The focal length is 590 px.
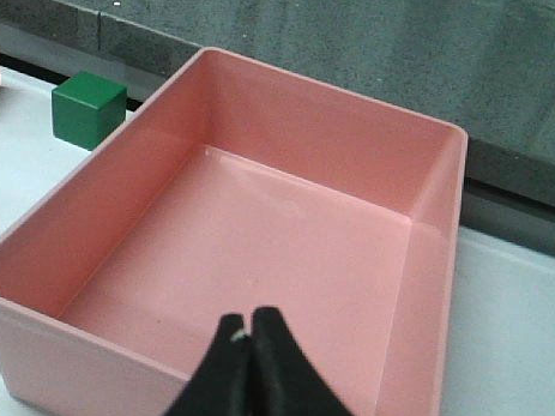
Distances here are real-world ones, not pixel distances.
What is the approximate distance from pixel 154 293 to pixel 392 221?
236 millimetres

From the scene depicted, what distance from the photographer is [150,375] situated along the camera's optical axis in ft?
0.905

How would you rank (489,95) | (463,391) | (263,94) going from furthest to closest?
(489,95) → (263,94) → (463,391)

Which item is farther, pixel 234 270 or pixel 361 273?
pixel 361 273

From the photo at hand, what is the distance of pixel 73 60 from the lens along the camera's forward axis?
22.73 inches

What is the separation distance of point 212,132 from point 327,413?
499mm

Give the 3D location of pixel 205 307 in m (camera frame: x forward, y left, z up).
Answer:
(0.426, 0.052, -0.072)

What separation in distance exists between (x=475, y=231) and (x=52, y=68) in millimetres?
448

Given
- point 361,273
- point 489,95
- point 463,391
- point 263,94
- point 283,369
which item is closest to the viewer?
point 283,369

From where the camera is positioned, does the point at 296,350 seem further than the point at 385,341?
No

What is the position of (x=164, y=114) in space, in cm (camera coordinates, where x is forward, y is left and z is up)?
(46.2, 8.9, 7.4)

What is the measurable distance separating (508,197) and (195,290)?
300 millimetres

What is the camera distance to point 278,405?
3.15 inches

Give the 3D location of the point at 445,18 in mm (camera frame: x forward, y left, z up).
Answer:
(724, -202, 229)

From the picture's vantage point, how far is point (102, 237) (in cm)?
41.9

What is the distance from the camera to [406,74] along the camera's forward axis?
1.910 feet

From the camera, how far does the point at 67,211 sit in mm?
360

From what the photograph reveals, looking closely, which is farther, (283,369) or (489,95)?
(489,95)

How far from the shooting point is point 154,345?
0.392 m

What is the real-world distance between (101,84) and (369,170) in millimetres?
259

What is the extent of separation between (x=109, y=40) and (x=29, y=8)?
0.085 meters

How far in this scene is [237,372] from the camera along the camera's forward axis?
0.290 feet

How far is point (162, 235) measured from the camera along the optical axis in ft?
1.539
